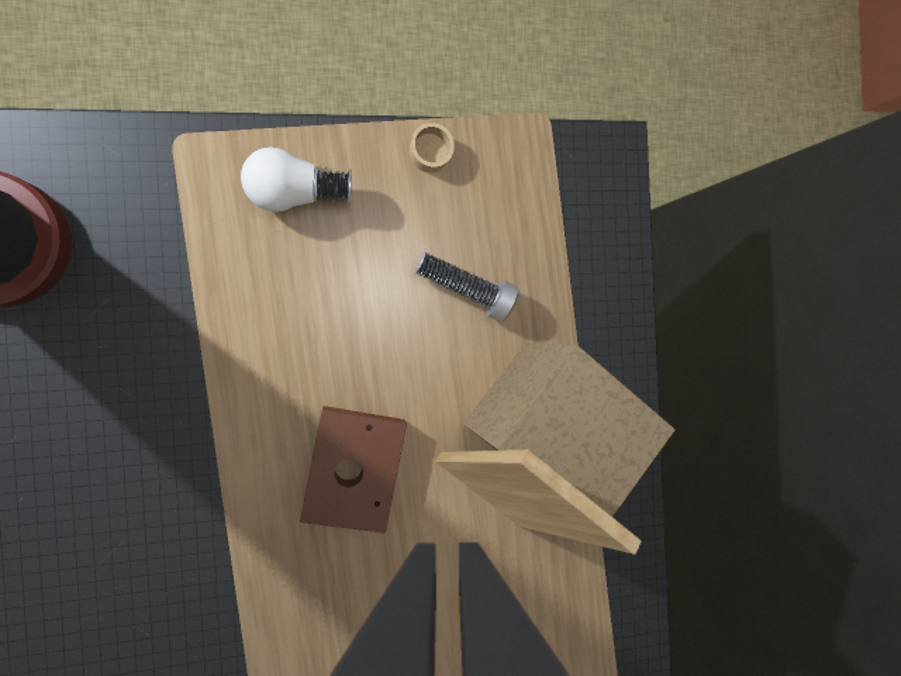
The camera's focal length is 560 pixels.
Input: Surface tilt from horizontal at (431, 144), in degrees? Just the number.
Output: 1
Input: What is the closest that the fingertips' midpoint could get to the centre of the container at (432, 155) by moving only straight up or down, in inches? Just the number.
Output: 8.1
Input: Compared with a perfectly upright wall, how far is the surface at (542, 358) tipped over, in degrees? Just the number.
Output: 0
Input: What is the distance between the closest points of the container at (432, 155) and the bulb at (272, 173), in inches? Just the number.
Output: 1.9
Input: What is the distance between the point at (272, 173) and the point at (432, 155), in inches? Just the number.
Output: 5.0
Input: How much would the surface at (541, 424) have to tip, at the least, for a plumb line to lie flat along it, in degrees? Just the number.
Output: 90
